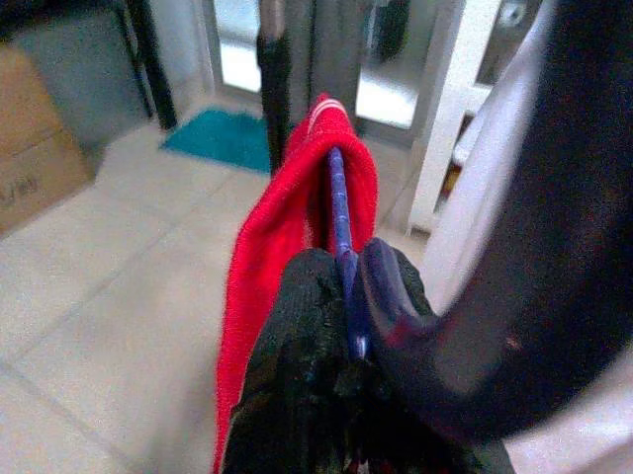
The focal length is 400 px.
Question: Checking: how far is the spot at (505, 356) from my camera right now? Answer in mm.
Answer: approx. 56 mm

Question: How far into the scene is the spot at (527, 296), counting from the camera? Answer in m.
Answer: approx. 0.043 m

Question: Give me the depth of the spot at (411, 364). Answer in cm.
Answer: approx. 6.5 cm

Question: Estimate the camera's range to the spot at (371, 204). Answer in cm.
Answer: approx. 14.4 cm

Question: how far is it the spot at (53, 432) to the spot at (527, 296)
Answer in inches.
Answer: approx. 38.3 in

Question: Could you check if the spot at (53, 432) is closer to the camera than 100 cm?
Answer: yes

